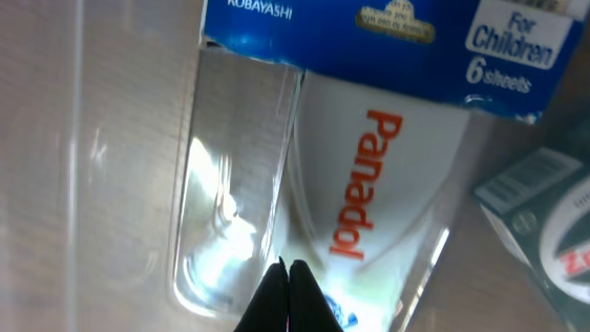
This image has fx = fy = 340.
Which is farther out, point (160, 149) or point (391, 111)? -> Point (160, 149) is further away.
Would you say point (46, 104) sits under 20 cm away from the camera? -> Yes
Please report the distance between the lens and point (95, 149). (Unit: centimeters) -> Depth: 13.4 cm.
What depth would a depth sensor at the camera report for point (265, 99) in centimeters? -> Estimated at 12.8 cm.
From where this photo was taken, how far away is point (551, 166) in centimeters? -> Looks like 12.4 cm.
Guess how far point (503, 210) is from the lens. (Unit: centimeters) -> 12.5 cm from the camera.
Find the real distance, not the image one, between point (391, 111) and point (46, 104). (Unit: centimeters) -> I get 12.8 cm.
